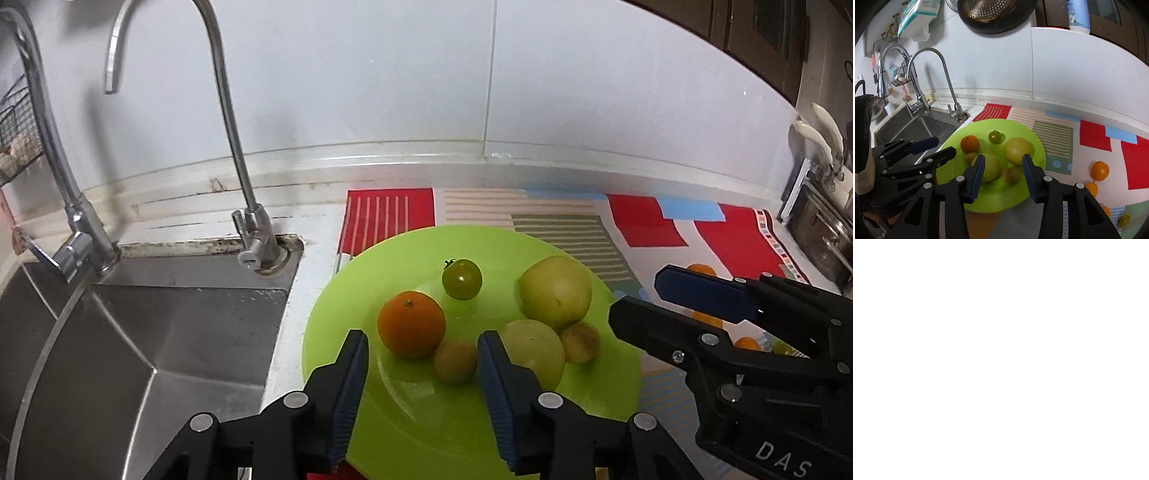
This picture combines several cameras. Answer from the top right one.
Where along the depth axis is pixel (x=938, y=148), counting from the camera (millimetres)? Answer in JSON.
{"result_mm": 285}
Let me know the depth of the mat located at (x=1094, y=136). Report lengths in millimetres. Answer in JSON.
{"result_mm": 219}
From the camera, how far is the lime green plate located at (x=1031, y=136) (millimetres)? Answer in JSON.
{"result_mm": 232}
